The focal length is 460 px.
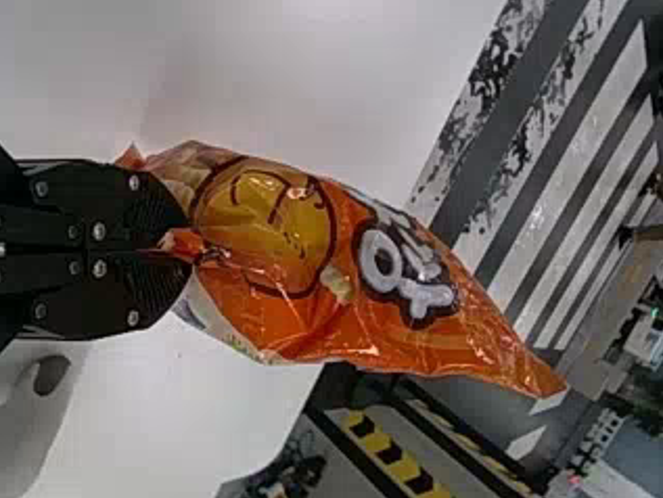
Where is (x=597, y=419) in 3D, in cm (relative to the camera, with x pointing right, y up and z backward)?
(628.1, -403.6, -1067.4)

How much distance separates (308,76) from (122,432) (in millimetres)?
350

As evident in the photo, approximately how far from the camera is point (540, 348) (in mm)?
4725

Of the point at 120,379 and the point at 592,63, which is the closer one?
the point at 120,379

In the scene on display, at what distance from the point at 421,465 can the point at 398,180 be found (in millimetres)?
2075

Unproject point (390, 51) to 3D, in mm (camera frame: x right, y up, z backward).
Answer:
(54, 182, -416)

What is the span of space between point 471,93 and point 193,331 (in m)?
1.771

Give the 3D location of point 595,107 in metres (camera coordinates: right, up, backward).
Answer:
(1.655, 0.888, -2.829)

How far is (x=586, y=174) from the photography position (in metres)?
3.253

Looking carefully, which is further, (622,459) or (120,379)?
(622,459)

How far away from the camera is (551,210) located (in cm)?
309.8

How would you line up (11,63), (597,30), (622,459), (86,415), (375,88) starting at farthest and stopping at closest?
(622,459)
(597,30)
(375,88)
(86,415)
(11,63)

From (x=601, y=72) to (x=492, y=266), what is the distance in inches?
51.35

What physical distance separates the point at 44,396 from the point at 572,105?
9.535ft

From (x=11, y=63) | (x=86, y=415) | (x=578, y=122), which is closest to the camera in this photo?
(x=11, y=63)

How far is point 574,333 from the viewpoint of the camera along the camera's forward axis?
5.621m

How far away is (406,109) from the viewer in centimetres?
46.6

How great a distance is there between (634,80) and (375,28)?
3511mm

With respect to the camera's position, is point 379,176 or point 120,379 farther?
point 379,176

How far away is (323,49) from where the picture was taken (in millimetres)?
367

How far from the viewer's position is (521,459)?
286.56 inches

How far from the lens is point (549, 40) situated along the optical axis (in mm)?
2092

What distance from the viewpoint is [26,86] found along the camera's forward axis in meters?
0.248
